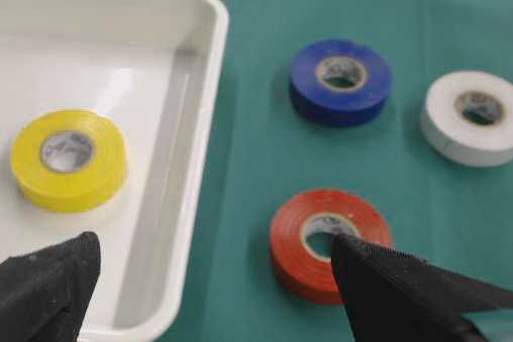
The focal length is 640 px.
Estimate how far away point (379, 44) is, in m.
0.517
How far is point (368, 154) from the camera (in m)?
0.454
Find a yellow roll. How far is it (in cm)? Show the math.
Position in the image: (70, 158)
Endpoints: (11, 160), (125, 160)
Apparent size = 125 - 11 = 114 px
Actual size ≈ 7.4 cm
Depth = focal length · actual size / apparent size = 640 · 7.4 / 114 = 41.5 cm
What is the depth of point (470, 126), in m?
0.444
